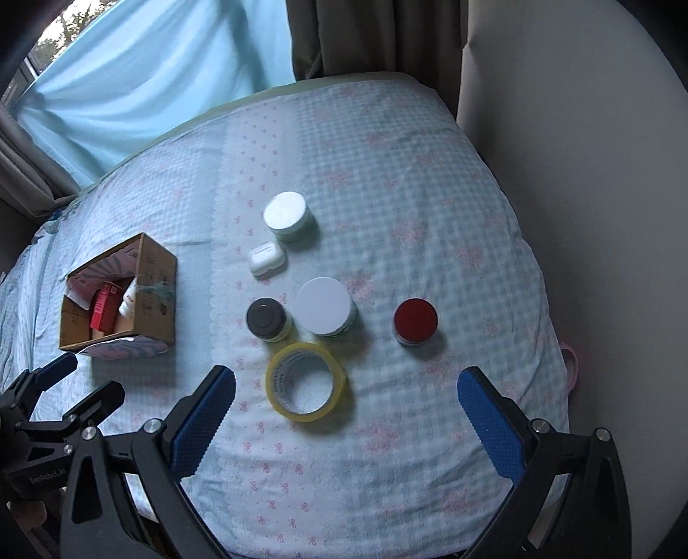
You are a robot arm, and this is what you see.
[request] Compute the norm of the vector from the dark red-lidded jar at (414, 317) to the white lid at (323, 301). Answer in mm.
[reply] Around 107 mm.
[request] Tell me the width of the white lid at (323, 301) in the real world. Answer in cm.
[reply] Around 6.9 cm.
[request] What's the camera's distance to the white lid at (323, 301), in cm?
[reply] Around 30.7 cm.
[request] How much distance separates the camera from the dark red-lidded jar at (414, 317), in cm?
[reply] Around 29.7 cm.
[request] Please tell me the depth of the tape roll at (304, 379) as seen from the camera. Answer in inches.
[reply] Around 13.1 in.
